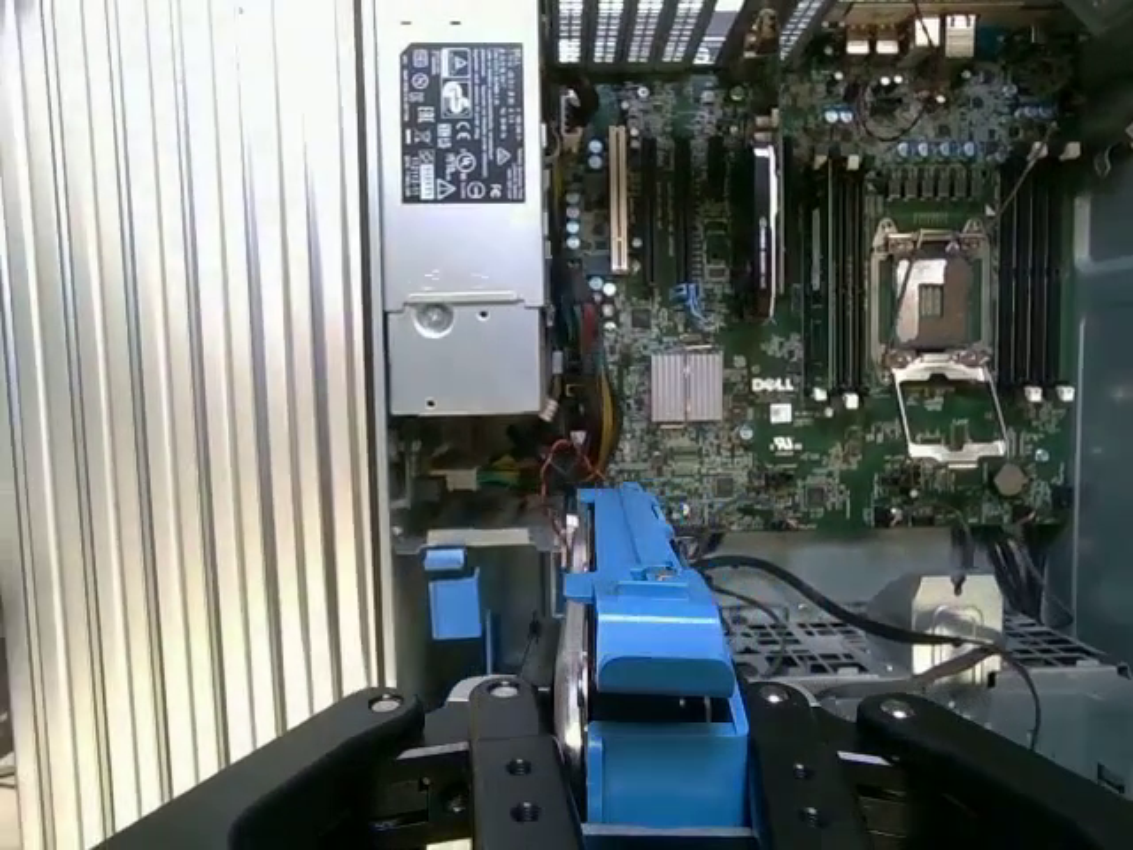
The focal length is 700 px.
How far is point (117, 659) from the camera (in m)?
0.46
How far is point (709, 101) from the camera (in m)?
0.43
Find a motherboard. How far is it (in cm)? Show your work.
Location: (816, 248)
Edge pixels: (814, 526), (820, 39)
Size in pixels = √((820 - 814)² + (526 - 39)²) = 487 px
Actual size ≈ 30.2 cm
Distance = focal length × actual size / size in pixels = 700 × 30.2 / 487 = 43.4 cm
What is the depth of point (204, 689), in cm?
46.2
